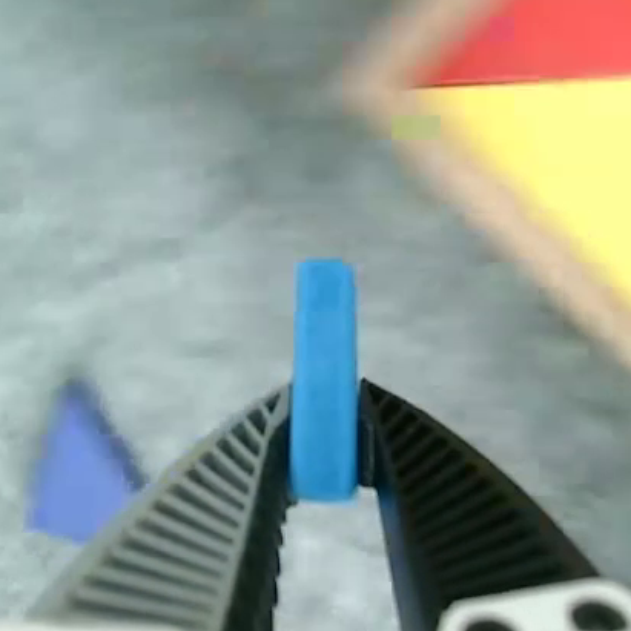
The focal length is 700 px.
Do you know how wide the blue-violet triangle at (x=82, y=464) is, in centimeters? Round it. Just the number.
3
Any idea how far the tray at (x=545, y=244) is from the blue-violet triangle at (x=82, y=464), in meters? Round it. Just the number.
0.15
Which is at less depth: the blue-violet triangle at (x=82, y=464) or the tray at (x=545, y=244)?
tray
